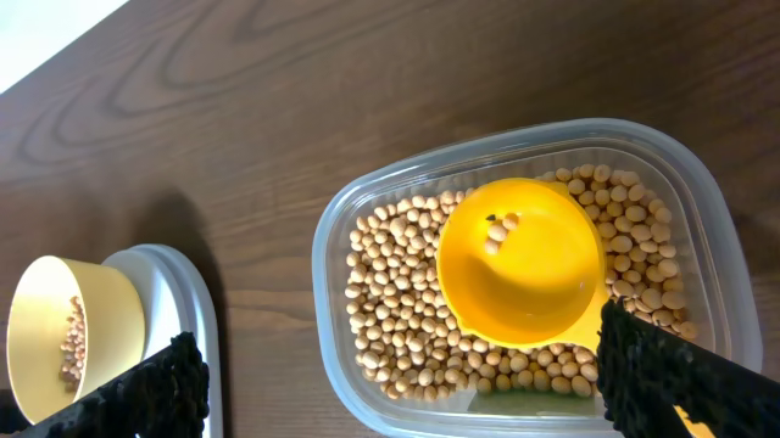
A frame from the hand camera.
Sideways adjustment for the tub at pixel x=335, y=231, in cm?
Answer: Left 2.5 cm.
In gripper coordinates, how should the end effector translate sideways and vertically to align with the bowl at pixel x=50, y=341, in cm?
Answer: Left 27.3 cm, then down 15.3 cm.
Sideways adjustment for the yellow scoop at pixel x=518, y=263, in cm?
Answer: Right 5.8 cm.
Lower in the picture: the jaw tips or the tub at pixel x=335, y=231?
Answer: The jaw tips.
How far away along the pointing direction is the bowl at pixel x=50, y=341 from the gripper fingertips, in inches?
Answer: 6.8 in.
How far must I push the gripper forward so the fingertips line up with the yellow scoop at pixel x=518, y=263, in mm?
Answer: 80 mm.
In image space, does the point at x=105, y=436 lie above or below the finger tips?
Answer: Below.
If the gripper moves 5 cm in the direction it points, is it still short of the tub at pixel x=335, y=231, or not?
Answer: Yep.
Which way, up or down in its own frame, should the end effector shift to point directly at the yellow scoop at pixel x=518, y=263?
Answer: Down.
